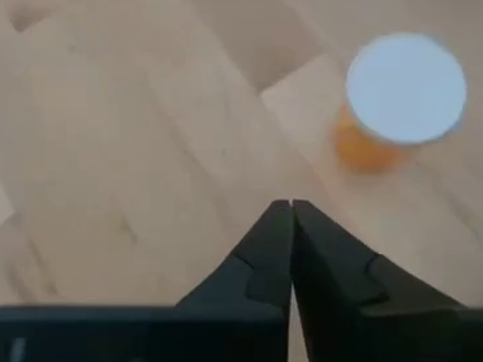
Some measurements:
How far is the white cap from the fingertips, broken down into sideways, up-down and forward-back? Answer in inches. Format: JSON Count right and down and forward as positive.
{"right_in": 1.9, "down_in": -1.1, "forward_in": 2.6}

